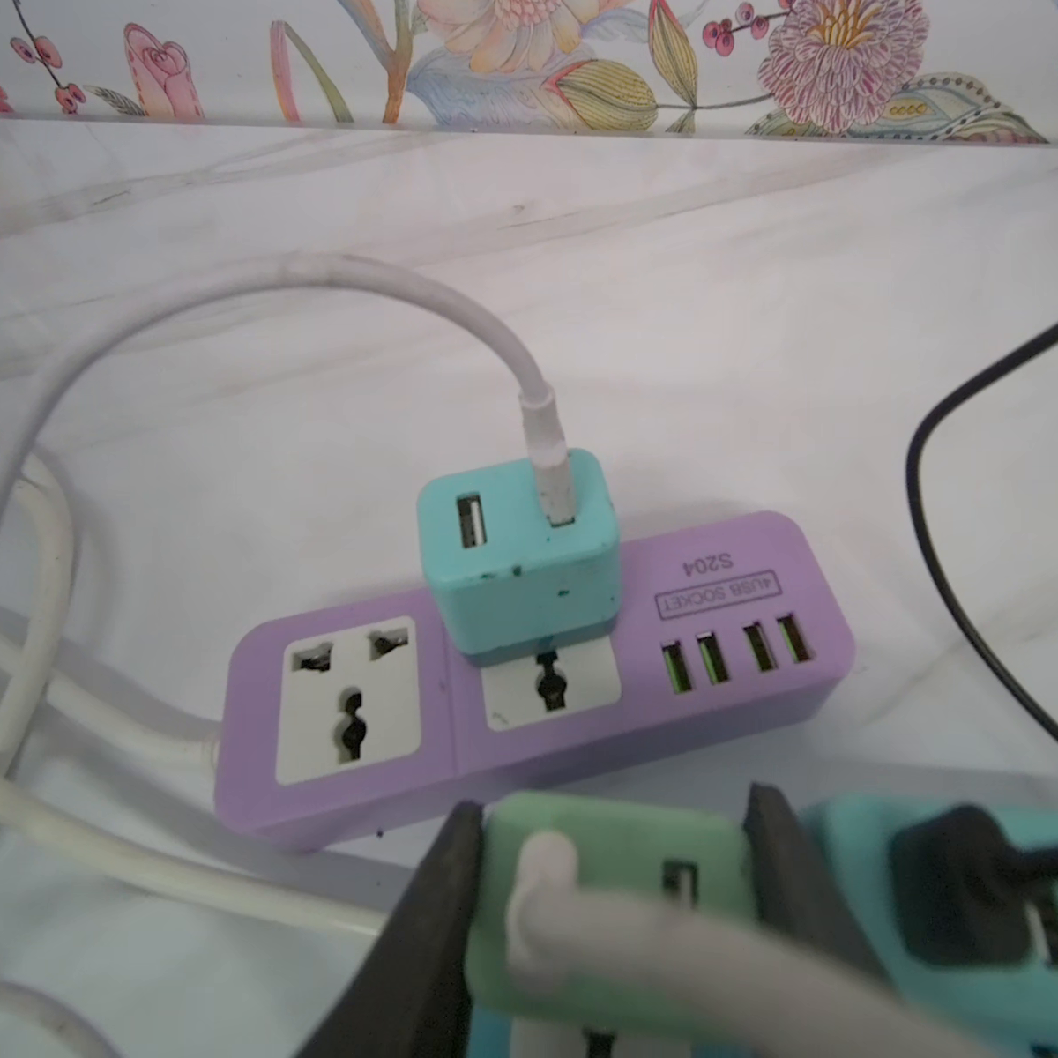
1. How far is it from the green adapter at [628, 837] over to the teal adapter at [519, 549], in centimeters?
5.3 cm
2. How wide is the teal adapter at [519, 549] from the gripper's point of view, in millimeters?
39 mm
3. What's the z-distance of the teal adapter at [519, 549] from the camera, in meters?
0.118 m
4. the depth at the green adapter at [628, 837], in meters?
0.085 m
